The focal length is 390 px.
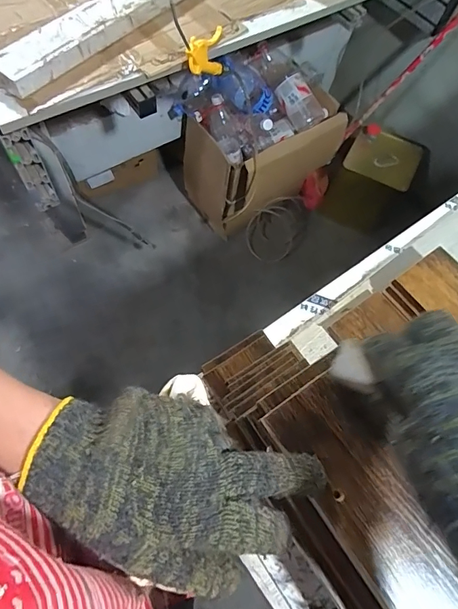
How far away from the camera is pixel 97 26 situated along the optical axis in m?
0.66

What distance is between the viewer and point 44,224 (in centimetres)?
161.3

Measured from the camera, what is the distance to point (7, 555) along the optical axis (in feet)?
0.53

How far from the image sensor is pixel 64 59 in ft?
2.16

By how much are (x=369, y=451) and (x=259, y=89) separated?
45.95 inches

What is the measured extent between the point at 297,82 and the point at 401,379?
117.8 centimetres

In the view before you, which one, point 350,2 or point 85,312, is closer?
point 350,2

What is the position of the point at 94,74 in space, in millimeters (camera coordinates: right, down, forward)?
(-243, -416, 666)

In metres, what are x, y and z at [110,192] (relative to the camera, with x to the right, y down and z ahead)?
(-0.520, -0.493, 1.661)

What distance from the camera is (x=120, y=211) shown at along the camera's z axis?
1.61m

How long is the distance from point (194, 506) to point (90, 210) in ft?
4.97

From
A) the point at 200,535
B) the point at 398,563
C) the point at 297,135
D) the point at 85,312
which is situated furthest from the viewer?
the point at 85,312

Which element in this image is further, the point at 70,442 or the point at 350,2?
the point at 350,2

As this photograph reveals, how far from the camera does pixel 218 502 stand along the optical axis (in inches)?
8.94

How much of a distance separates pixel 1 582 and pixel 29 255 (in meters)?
1.56

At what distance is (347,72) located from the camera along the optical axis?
1629 millimetres

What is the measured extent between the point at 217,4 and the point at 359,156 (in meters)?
0.83

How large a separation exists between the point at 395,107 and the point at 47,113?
55.65 inches

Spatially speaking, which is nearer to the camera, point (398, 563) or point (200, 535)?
point (200, 535)

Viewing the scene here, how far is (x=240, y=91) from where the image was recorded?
1.12 m

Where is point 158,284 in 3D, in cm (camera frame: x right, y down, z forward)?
(-27.1, -7.9, 148.8)

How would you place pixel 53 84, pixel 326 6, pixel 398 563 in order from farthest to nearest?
pixel 326 6
pixel 53 84
pixel 398 563

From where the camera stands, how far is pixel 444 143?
1521 millimetres
